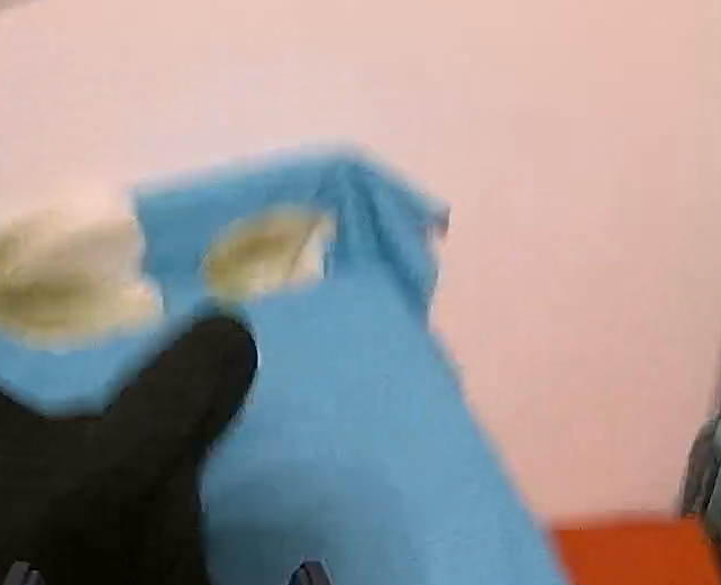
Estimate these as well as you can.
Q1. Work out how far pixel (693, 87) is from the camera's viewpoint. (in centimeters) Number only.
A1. 48.1

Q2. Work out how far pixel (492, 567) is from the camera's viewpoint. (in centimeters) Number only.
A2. 21.6

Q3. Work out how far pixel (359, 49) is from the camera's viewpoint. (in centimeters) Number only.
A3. 41.4

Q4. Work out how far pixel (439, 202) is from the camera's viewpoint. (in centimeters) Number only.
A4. 47.1

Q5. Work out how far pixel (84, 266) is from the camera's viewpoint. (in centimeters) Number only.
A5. 42.7

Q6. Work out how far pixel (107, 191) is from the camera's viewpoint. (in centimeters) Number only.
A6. 41.8

